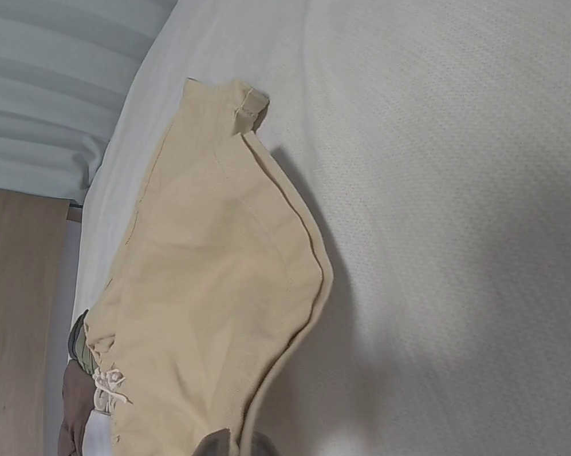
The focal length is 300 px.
1. For the spot at pixel 390,145 and the spot at pixel 455,318, whose distance to the camera is larger?
The spot at pixel 390,145
2. From this vantage point, how far off is the spot at pixel 381,123?
Roughly 13.9 cm
3. Tell which is farther away: the spot at pixel 20,185 or the spot at pixel 81,218.
The spot at pixel 81,218
4. What depth would a depth sensor at the camera report for the spot at pixel 211,343?
Roughly 17.1 cm
5. Depth to the spot at pixel 378,314, please.
Roughly 12.0 cm
6. How distant is the spot at pixel 455,318 from the spot at pixel 378,314?
Roughly 3.2 cm
